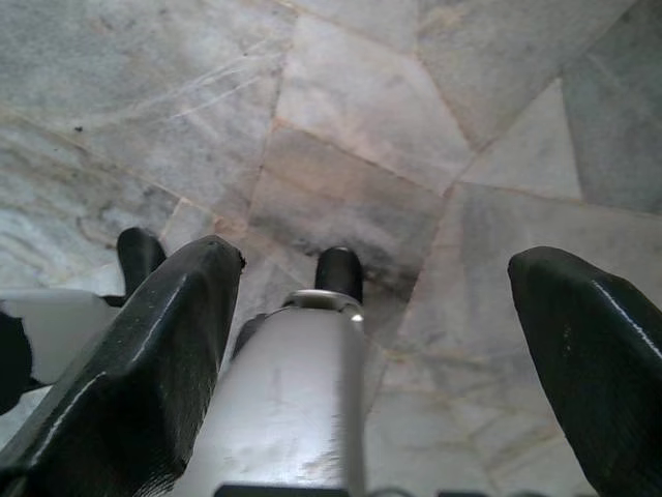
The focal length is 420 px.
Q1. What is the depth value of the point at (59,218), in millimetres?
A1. 644 millimetres.

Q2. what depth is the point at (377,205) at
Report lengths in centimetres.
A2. 62.0 centimetres.

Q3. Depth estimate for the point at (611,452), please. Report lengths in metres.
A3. 0.067 metres.

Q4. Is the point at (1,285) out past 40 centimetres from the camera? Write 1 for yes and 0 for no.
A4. 1

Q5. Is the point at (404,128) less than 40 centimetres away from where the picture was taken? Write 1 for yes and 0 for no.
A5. 0

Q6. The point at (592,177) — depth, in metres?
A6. 0.602 metres.

